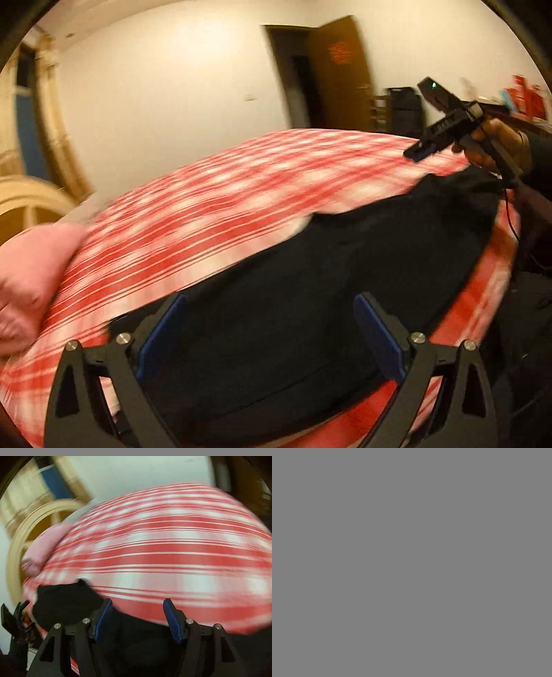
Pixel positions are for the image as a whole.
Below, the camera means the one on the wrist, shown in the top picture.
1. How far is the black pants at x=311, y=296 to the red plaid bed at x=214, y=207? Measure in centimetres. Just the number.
37
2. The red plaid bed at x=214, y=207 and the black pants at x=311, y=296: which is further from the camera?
red plaid bed
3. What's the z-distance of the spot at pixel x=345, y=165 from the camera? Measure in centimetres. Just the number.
54
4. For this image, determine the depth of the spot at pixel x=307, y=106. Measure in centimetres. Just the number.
396
